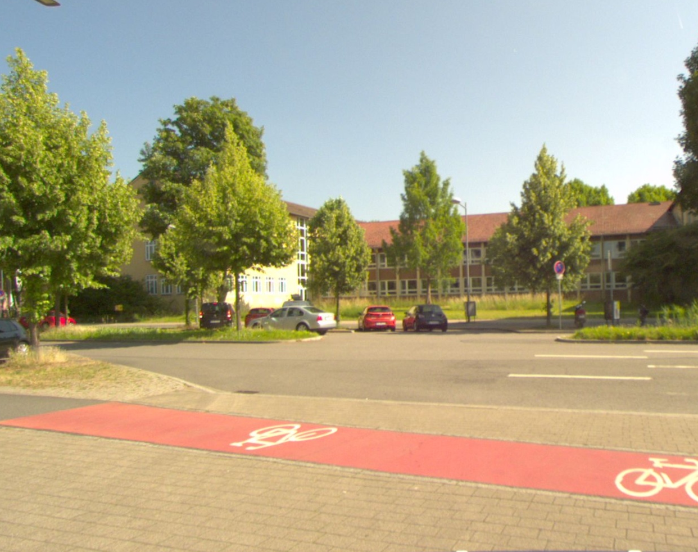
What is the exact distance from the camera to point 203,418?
8913mm

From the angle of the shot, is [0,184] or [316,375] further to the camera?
[0,184]

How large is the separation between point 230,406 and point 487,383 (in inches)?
196

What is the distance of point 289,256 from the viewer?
22979 mm

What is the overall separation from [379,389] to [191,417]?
3537mm

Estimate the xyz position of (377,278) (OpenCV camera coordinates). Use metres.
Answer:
(4.45, 0.36, 67.79)

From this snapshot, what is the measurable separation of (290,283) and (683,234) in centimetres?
4624

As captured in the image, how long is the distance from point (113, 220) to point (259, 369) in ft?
20.6

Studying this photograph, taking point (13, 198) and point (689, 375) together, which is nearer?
point (689, 375)

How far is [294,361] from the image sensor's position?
15882mm

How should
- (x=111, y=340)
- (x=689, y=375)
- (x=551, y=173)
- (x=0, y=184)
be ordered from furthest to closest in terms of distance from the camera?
(x=111, y=340) > (x=551, y=173) > (x=0, y=184) > (x=689, y=375)

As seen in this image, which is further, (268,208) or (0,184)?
(268,208)

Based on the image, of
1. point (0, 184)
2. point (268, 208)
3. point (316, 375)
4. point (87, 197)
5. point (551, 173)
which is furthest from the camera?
point (551, 173)

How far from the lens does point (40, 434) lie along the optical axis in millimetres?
8342

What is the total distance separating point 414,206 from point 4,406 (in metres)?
38.0

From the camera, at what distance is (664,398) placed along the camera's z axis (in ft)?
25.2

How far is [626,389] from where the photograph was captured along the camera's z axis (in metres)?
8.52

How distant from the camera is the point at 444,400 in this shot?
9253 mm

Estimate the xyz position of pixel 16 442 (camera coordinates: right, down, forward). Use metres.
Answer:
(-4.25, 2.24, 7.92)

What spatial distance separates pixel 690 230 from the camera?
31041mm

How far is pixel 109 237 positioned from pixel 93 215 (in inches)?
48.8

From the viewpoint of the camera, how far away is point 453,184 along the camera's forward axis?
4613 centimetres

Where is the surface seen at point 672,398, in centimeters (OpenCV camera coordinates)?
(543, 206, 756)
